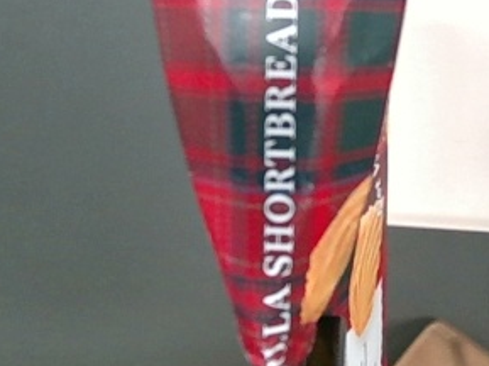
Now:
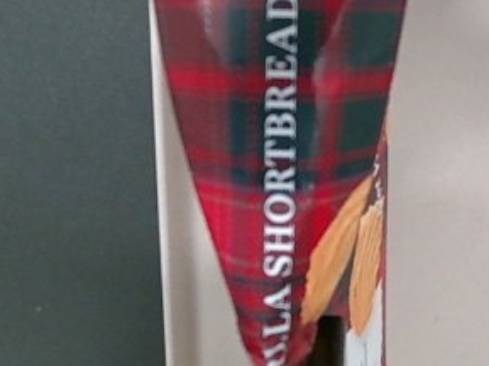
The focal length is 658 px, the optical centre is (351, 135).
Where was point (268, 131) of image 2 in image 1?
moved
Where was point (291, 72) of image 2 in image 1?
moved
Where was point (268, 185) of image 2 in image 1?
moved
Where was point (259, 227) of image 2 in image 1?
moved
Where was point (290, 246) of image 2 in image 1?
moved
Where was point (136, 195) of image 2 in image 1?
hidden
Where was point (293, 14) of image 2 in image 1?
moved
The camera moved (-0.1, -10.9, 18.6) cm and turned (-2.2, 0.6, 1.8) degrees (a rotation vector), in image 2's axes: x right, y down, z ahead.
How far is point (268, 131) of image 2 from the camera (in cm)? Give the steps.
Same point in image 1: it moved, so can't triangulate
Depth ~ 9.0 cm
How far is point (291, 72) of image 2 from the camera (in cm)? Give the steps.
Same point in image 1: it moved, so can't triangulate
Depth ~ 8.8 cm
